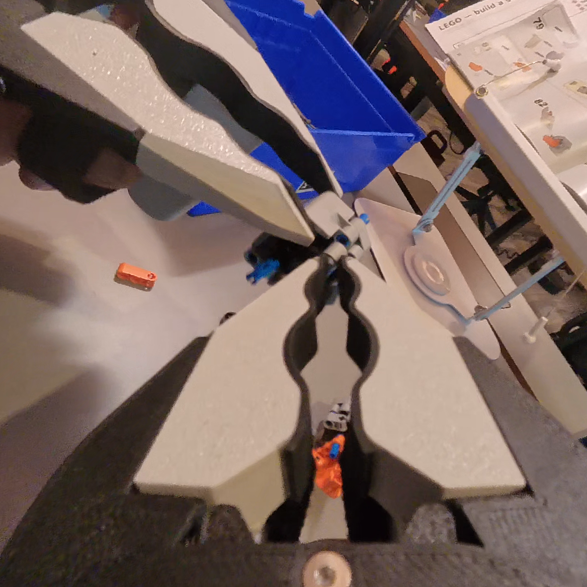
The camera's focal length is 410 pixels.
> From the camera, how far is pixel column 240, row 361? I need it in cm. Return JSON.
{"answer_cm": 8.8}
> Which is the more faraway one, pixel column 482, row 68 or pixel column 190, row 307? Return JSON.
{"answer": "pixel column 482, row 68"}
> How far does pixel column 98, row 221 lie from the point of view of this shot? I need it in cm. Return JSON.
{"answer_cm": 29.1}
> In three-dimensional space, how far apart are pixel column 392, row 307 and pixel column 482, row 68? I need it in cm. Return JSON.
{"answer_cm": 41.6}
